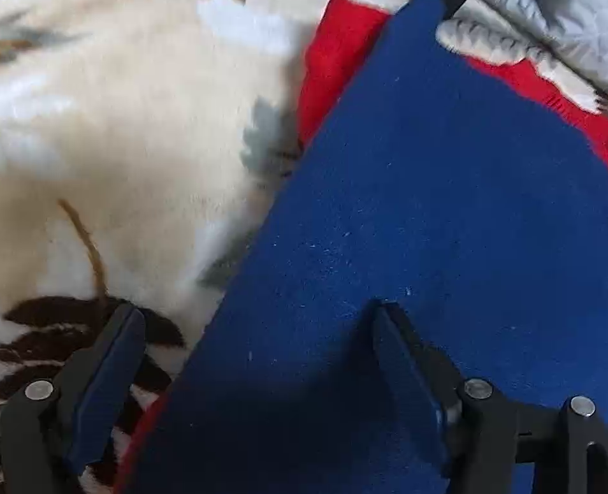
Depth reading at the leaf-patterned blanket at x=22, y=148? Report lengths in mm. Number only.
119
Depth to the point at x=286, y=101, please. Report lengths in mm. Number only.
170
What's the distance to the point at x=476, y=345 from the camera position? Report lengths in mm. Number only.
125
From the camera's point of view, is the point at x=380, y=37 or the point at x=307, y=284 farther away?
point at x=380, y=37
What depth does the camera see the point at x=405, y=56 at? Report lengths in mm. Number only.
158
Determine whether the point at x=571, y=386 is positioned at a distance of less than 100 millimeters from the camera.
Nope
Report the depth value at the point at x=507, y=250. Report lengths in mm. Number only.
143
